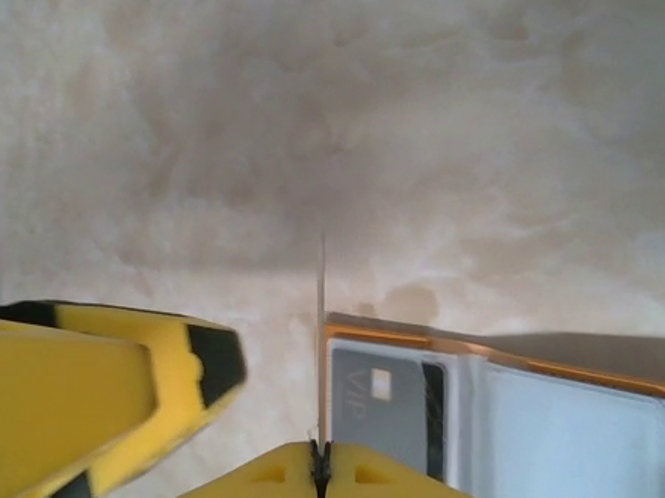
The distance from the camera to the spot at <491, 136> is 20 centimeters.
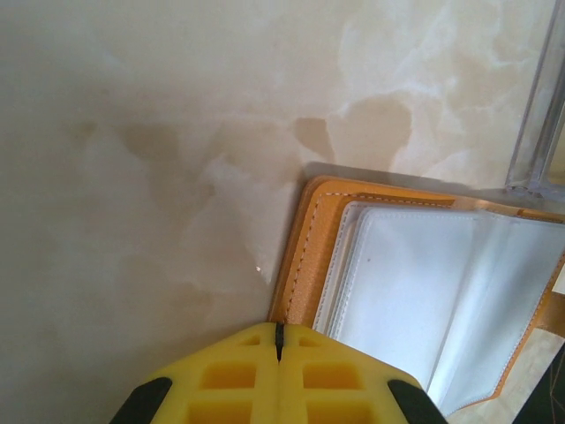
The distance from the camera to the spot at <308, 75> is 8 centimeters.
